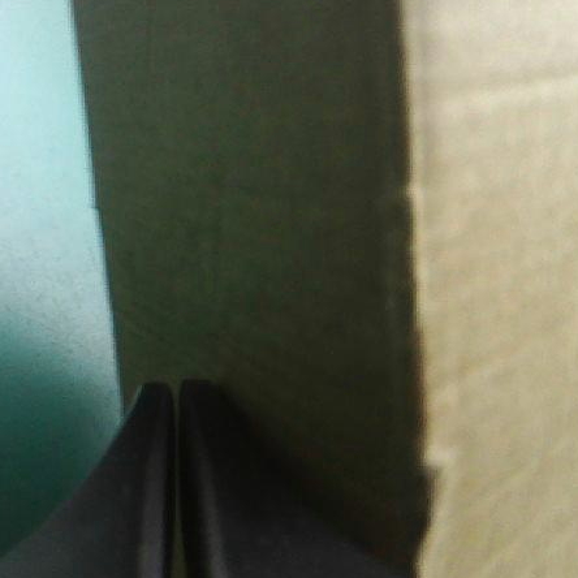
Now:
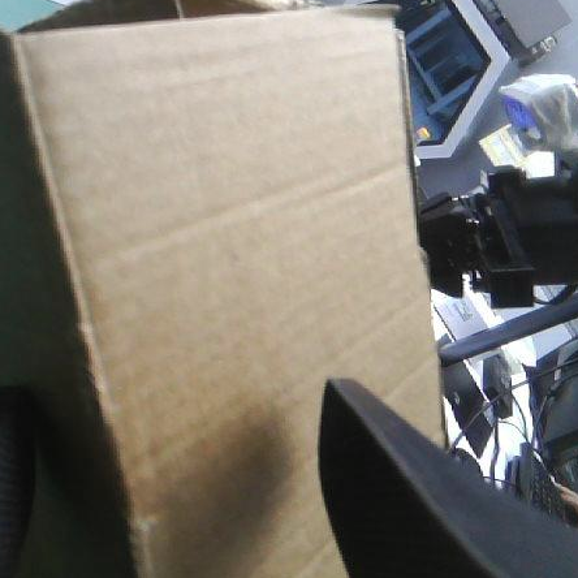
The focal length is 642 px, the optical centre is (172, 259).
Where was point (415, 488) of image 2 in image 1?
on the gripper
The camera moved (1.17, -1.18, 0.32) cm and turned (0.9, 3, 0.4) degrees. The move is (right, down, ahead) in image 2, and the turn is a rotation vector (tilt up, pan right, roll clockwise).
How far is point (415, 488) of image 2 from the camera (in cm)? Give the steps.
Same point in image 1: it moves with the camera, so can't triangulate
Depth by eye ~ 8.0 cm
